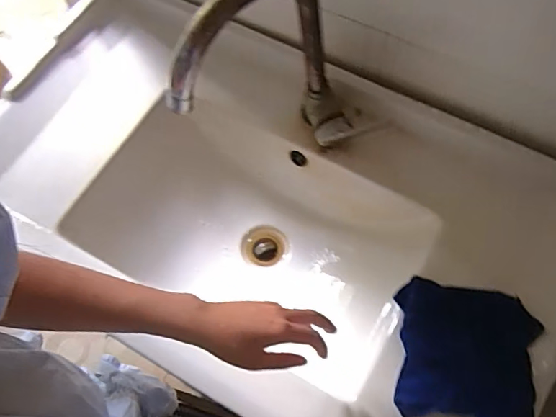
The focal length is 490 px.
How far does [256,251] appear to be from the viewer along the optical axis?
0.769 m

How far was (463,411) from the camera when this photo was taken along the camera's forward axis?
51.5 cm

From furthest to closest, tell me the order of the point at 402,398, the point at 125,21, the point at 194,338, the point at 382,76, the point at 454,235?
the point at 125,21, the point at 382,76, the point at 454,235, the point at 402,398, the point at 194,338

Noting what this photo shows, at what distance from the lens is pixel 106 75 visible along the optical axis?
2.522ft

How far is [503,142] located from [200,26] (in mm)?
421

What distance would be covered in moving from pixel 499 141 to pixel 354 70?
215 millimetres

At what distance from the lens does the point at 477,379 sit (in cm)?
53.0

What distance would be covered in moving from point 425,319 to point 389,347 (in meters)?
0.054

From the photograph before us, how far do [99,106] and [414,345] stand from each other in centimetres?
56.1

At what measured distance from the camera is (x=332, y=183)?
73.1cm

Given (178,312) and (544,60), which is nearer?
(178,312)

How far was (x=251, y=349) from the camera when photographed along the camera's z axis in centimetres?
42.4

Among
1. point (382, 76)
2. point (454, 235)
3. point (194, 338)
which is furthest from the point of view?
point (382, 76)

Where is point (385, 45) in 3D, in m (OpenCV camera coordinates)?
(0.139, -0.206, 0.655)

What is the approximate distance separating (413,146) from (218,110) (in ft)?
0.930

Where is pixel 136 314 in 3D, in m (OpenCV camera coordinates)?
(-0.121, 0.091, 0.416)

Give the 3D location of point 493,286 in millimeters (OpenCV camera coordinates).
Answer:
(262, 95, 583)

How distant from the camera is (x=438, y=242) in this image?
2.052ft

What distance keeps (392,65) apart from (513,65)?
0.153 meters

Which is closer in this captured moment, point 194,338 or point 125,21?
point 194,338

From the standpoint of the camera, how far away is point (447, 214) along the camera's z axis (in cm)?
63.5

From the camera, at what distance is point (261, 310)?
0.452 m

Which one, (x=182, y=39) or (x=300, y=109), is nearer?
(x=182, y=39)
